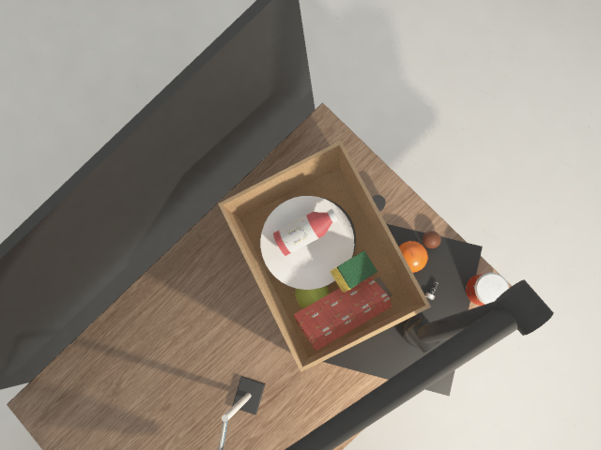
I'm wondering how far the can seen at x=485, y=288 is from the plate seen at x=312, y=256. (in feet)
1.3 feet
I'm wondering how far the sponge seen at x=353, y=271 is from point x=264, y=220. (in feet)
1.0 feet
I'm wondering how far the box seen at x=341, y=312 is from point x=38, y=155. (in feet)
5.2 feet
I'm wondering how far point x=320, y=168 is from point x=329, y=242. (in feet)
0.6 feet
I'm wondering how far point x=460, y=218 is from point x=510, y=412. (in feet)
2.3 feet
